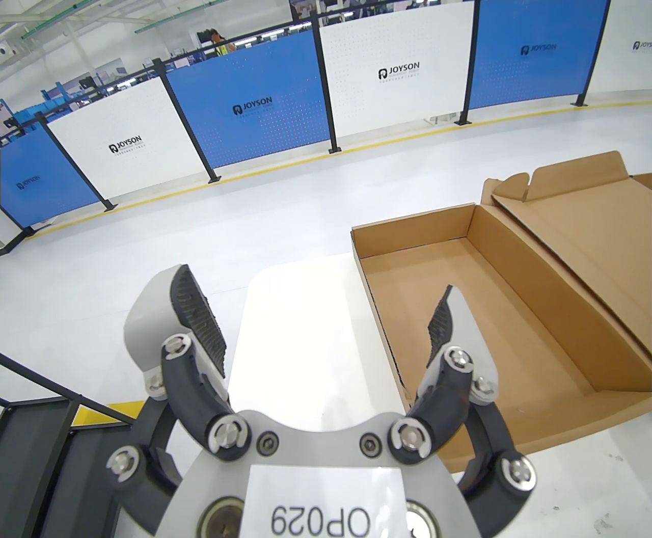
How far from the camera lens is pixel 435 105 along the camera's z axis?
2343mm

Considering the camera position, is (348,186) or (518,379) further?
(348,186)

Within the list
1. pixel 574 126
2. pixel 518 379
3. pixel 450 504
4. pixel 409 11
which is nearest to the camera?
pixel 450 504

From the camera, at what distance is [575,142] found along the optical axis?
1.875 meters

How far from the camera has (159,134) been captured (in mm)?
2295

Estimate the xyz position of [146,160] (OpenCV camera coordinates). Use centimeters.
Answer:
(-174.7, -116.3, 244.8)

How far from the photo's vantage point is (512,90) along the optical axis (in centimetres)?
226.3

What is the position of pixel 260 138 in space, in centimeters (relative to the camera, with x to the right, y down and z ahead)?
(-56.6, -137.0, 246.2)

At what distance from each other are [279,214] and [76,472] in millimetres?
1766

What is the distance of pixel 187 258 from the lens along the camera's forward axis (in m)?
1.777

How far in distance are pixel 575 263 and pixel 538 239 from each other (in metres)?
0.052

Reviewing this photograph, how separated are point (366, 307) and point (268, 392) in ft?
0.590

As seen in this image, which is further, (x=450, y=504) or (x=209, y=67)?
(x=209, y=67)

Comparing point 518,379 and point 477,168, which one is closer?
point 518,379

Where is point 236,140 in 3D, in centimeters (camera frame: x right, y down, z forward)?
(-80.0, -134.6, 244.0)

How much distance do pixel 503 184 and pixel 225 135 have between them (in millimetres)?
2646

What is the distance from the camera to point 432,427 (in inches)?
2.47

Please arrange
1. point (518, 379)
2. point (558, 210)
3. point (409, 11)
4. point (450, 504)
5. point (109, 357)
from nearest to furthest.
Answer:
point (450, 504) < point (518, 379) < point (558, 210) < point (109, 357) < point (409, 11)

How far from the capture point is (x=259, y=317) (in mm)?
393

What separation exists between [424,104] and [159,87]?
2464 mm

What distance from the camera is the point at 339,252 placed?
1500 mm

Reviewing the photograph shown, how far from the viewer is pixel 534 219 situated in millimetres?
347

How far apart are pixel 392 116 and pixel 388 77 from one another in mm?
352
